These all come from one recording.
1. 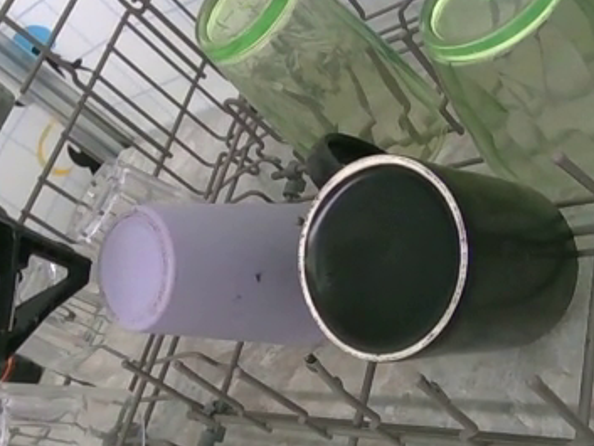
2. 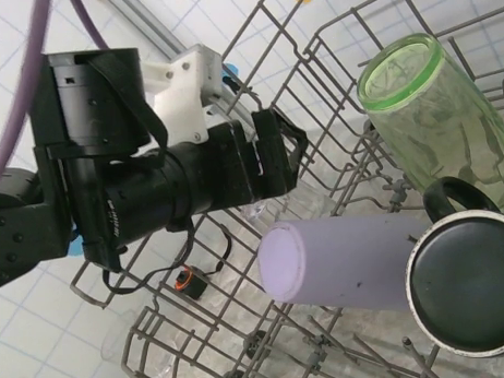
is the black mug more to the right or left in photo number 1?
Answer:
right
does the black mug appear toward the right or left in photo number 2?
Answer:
right
